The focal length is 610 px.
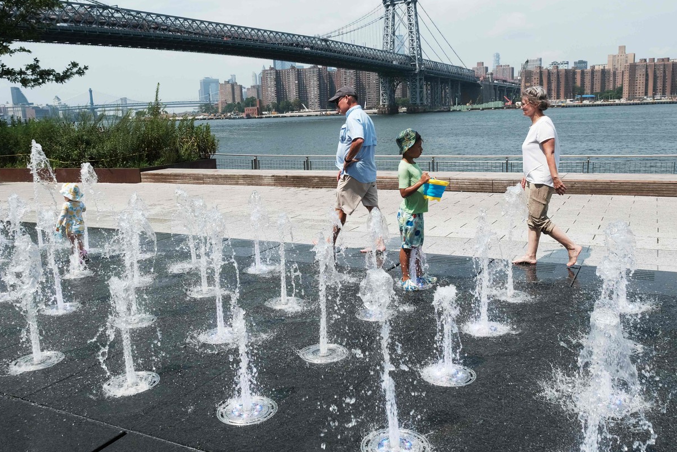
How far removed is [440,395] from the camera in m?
3.32

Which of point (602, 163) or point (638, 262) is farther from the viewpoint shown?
point (602, 163)

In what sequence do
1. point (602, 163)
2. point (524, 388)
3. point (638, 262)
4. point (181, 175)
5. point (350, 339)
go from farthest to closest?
point (602, 163)
point (181, 175)
point (638, 262)
point (350, 339)
point (524, 388)

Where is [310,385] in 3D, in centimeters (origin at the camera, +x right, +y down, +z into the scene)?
(-16, 91, 350)

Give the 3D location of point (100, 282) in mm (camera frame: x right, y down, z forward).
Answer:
(-2307, 551, 5937)

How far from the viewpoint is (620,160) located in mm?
25488

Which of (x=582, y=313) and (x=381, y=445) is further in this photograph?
(x=582, y=313)

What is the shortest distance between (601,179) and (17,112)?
6537 cm

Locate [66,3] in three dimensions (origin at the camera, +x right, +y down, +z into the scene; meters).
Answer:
(-8.84, -7.22, 19.83)

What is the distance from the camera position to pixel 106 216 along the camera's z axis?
9788 mm

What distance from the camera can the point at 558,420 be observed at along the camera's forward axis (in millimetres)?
3020

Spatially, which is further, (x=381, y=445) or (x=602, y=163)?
(x=602, y=163)

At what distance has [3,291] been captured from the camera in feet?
19.1

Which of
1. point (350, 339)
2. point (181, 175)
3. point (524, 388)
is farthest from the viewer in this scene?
point (181, 175)

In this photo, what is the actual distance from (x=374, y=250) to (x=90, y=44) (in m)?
40.1

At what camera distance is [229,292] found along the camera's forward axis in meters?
5.51

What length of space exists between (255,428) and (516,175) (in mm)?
9108

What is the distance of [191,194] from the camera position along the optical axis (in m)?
11.8

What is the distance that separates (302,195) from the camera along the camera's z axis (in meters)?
11.3

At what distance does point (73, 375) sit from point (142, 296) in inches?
67.8

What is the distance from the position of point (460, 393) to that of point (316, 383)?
82cm

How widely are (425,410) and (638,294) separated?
269 cm

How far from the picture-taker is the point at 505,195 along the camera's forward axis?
7071mm
